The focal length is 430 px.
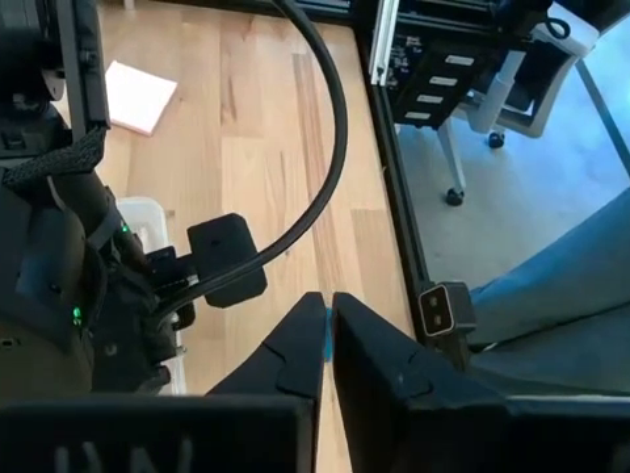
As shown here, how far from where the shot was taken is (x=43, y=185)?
0.144 metres

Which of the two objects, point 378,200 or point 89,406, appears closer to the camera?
point 89,406

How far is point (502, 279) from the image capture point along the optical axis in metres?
1.055

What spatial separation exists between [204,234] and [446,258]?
1.245 meters

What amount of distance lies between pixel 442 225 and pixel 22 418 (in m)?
1.504

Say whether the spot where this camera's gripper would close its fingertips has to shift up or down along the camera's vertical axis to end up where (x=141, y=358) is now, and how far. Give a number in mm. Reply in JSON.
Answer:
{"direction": "down", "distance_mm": 39}

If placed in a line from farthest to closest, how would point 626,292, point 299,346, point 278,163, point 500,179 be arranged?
point 500,179 > point 626,292 > point 278,163 > point 299,346

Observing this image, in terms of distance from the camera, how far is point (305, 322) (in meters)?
0.086

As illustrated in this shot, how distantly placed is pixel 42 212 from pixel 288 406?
0.146m

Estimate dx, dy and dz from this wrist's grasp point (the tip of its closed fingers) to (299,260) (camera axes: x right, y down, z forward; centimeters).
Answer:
(-1.9, 0.4, 32.1)

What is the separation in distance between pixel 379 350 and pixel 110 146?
43.3cm

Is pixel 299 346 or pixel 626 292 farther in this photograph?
pixel 626 292

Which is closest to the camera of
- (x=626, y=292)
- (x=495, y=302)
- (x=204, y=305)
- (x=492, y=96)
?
(x=204, y=305)

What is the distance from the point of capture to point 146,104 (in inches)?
17.94

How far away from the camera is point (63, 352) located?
12.4cm

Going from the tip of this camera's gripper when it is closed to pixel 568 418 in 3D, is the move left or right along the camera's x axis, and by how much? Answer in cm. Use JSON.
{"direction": "right", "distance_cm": 1.7}

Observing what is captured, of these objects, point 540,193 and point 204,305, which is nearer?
point 204,305

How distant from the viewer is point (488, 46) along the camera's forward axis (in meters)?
0.659

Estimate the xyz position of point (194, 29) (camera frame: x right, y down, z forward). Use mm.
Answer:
(-153, -262, 530)

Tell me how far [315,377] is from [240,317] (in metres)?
0.336

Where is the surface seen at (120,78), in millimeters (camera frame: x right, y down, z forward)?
(-218, -177, 462)

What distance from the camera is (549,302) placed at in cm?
91.5

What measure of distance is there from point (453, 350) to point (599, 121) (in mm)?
2020

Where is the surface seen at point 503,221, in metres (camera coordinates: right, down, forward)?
(0.663, -0.053, 1.543)

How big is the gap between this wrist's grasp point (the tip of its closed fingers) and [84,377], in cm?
8.7

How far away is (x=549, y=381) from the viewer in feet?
3.005

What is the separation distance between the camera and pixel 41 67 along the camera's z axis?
0.467 ft
